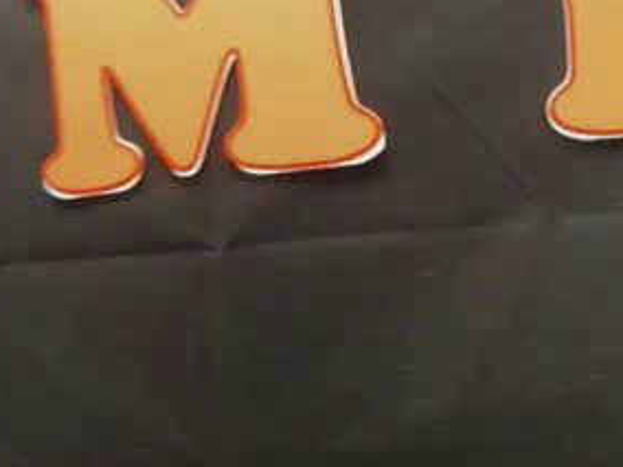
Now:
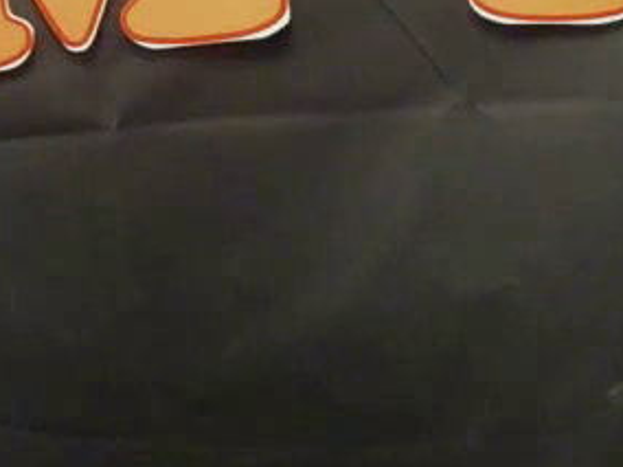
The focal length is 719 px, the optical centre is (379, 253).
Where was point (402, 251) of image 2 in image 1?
[496, 352]
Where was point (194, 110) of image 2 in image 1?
[296, 230]
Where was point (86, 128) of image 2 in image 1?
[195, 247]
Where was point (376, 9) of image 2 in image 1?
[461, 129]
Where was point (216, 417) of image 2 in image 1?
out of view
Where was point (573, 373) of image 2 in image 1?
out of view
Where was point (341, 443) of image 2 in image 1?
out of view
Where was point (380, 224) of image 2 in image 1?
[475, 329]
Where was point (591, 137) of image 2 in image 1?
out of view
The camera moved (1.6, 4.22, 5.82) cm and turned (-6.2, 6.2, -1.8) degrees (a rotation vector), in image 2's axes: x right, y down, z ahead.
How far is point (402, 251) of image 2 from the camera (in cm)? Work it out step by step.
Match in image 1: (496, 352)
Lens distortion: too large to triangulate
Depth by eye ≈ 69.2 cm
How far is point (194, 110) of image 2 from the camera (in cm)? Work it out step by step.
Match in image 1: (296, 230)
Lens distortion: too large to triangulate
Depth by eye ≈ 65.3 cm
